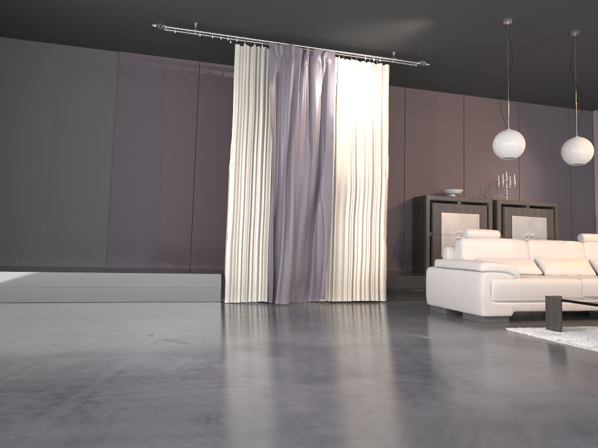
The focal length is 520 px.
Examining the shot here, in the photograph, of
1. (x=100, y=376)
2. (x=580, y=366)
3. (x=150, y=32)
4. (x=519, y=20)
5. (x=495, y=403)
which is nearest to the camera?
(x=495, y=403)

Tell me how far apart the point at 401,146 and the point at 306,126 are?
2.28m

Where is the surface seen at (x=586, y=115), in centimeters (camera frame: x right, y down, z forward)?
(478, -138, 859)

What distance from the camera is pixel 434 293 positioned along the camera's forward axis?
521 centimetres

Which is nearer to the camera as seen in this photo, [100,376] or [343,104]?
[100,376]

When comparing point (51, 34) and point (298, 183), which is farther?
point (51, 34)

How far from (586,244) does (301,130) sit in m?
3.40

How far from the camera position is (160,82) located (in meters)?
6.62

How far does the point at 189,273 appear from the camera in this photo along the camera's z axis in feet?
18.2

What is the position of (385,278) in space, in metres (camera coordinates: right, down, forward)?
(1.01, 0.94, 6.04)

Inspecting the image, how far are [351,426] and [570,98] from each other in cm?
767

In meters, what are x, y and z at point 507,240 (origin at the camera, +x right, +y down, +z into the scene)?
(2.19, 0.44, 5.44)

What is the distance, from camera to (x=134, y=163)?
644 cm

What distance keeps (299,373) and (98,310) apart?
2786mm

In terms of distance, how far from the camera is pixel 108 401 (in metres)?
2.04

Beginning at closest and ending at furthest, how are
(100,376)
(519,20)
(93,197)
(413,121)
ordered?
(100,376)
(519,20)
(93,197)
(413,121)

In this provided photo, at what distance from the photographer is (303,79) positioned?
575 centimetres

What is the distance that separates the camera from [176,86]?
6668mm

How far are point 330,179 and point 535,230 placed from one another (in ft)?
12.1

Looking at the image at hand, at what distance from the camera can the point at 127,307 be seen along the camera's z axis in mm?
4942

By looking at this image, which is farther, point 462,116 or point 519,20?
point 462,116

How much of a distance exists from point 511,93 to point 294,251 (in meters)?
4.44

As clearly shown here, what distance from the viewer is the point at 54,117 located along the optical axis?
20.5 ft
